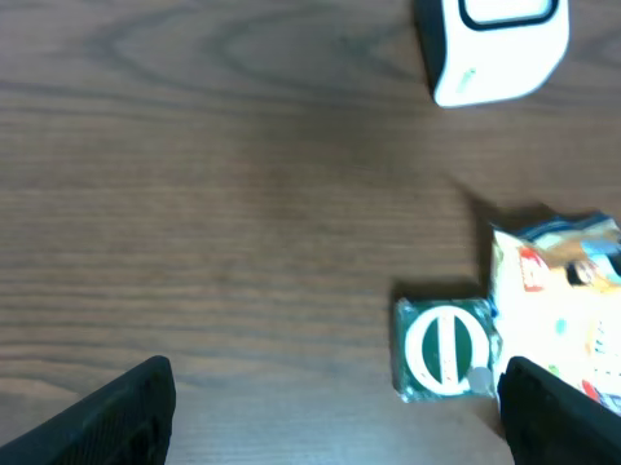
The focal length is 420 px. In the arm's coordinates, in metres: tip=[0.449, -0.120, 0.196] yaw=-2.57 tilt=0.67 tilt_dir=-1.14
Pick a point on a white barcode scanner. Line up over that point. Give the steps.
White barcode scanner: pixel (493, 40)
Where the gripper would land: (298, 338)
Error right in the picture ≈ 0.118 m
Error up in the picture ≈ 0.193 m
Picture right, in the arm's axes = (cos(yaw), sin(yaw)) = (cos(-2.57), sin(-2.57)) = (-0.841, -0.541)
Picture up, in the arm's axes = (-sin(yaw), cos(yaw)) = (0.541, -0.841)
Move = error right * picture right + error up * picture up = 0.118 * (-0.841, -0.541) + 0.193 * (0.541, -0.841) = (0.005, -0.226) m
New position = tip + move = (0.449, -0.120) + (0.005, -0.226) = (0.454, -0.346) m
Length of the move = sqrt(0.005^2 + (-0.226)^2) = 0.226 m
Lined up already (within 0.02 m)? 0.226 >= 0.02, so no
